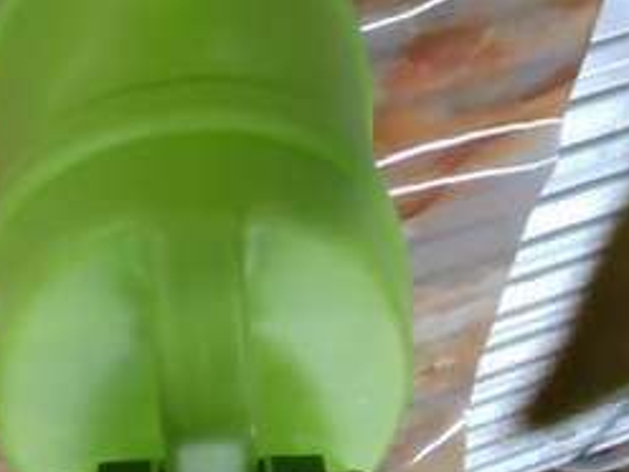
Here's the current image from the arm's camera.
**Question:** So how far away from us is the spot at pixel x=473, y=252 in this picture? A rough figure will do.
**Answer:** 67 cm

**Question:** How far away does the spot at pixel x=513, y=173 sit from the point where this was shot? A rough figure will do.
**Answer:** 62 cm

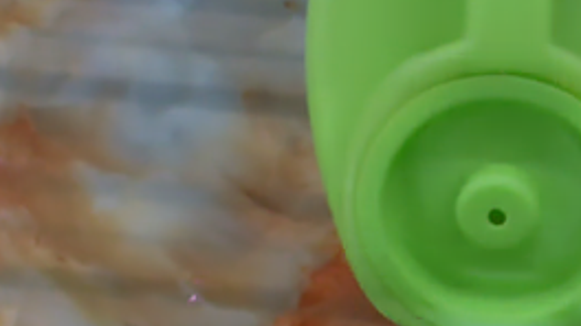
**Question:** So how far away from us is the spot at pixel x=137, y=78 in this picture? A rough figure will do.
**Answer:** 43 cm

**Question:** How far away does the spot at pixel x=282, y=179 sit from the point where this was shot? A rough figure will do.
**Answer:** 41 cm

